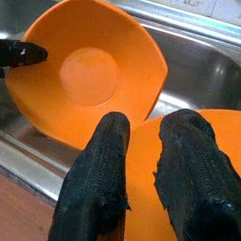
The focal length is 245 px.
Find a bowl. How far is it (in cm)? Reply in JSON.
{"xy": [83, 75], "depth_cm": 35.6}
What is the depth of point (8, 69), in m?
0.30
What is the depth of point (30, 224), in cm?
16.6
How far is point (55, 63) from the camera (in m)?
0.34
